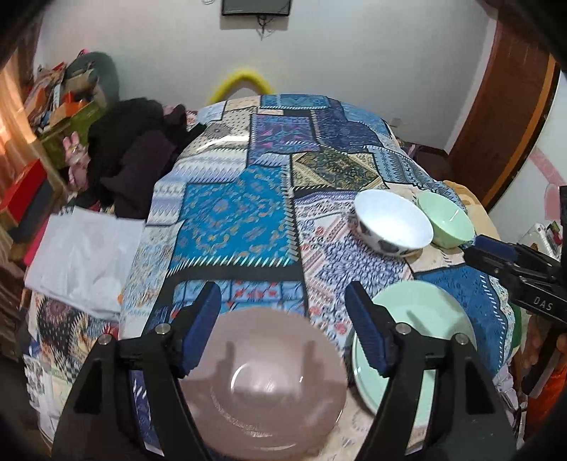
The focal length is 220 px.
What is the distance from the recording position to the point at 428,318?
0.230 meters

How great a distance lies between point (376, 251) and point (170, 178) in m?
0.479

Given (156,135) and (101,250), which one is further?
(156,135)

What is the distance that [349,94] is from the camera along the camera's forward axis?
4.449 ft

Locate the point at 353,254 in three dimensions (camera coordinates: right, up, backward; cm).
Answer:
(10.2, -3.7, -31.0)

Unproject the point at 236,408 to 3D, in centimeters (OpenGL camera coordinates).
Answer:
(-5.0, -18.5, -16.5)

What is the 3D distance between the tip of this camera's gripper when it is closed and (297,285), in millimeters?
162

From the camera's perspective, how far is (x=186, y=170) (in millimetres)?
489

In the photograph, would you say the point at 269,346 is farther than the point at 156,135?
No

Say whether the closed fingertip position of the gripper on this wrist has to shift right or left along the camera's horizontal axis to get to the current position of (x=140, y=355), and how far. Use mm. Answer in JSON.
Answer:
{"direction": "left", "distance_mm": 52}

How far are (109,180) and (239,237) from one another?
0.424 metres

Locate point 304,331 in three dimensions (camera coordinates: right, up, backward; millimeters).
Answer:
(21, -101, -200)

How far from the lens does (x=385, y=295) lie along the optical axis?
243 mm

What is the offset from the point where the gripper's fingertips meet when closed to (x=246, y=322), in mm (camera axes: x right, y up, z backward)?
(-38, -59, -73)

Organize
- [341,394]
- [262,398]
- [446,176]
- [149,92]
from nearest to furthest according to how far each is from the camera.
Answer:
[341,394], [262,398], [149,92], [446,176]

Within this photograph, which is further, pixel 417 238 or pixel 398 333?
pixel 417 238

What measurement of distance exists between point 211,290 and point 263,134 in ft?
2.019

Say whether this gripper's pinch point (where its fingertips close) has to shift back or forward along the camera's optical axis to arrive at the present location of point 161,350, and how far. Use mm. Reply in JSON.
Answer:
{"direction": "back", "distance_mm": 73}

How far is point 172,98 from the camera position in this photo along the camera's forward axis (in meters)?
1.148

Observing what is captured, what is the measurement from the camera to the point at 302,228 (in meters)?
0.363

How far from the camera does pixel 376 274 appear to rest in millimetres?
283

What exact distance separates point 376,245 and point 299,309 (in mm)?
146

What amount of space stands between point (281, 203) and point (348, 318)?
0.773ft

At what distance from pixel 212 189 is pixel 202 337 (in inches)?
17.62

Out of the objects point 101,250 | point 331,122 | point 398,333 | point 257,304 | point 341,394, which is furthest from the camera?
point 331,122

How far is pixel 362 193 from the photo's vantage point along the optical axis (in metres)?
0.355

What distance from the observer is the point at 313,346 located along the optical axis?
0.193 meters
